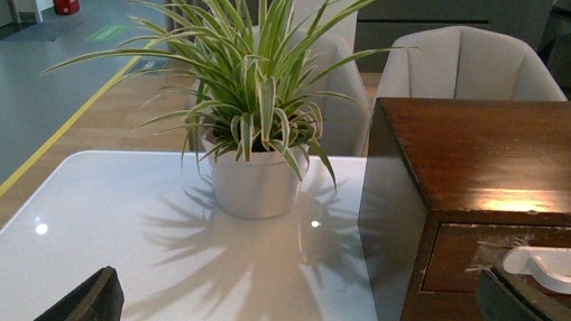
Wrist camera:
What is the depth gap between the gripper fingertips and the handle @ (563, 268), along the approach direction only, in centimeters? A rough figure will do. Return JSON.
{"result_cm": 21}
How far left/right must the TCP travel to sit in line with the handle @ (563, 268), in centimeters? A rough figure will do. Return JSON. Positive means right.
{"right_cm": 25}
